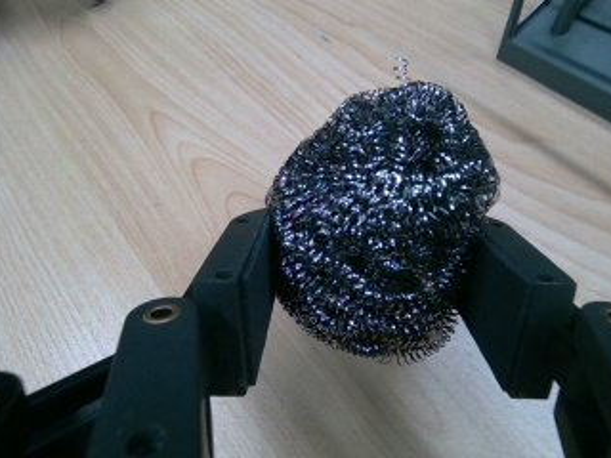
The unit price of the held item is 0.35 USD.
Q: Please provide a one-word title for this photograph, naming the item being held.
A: Scourer
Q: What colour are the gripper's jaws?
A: The gripper's jaws are black.
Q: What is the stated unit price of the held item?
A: 0.35 USD
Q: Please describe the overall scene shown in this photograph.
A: A dark gripper holds a shiny, curly metal scourer between its two jaws. Beneath it is a light surface with a wood-grain pattern. Part of a dark object with a flat base is visible in the upper right corner.
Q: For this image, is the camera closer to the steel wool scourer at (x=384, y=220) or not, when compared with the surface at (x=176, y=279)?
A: yes
